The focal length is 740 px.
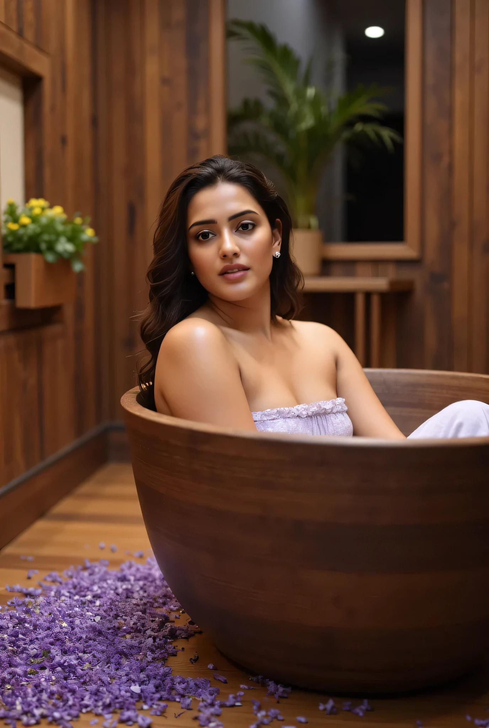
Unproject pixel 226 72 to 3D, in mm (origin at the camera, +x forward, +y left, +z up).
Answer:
(3418, 81, 1343)

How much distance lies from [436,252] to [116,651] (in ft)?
7.76

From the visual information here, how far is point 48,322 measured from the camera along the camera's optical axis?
9.18 feet

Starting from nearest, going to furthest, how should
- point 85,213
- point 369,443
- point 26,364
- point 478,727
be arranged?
point 369,443
point 478,727
point 26,364
point 85,213

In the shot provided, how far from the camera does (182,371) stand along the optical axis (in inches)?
57.4

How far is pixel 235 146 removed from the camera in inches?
137

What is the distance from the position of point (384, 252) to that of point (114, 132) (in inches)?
54.2

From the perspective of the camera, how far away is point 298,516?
47.9 inches

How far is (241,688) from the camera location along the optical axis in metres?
1.47

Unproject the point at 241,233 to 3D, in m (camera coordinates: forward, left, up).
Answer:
(1.61, 0.01, 0.28)

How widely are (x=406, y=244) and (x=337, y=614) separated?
7.87 ft

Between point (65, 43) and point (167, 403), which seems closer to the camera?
point (167, 403)

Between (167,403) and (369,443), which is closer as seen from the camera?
(369,443)

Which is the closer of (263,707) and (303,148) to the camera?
(263,707)

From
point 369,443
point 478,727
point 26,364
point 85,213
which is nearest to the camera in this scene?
point 369,443

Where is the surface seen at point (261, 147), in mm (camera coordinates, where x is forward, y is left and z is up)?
(3432, -78, 1001)

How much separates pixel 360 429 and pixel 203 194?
0.68 m

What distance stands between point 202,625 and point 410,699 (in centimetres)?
43

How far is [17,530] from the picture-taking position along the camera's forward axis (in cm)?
245

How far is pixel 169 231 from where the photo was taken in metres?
1.62

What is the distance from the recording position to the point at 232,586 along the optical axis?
1330 millimetres

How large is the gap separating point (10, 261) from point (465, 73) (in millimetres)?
2105

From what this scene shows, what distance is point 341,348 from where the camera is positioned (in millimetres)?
1864
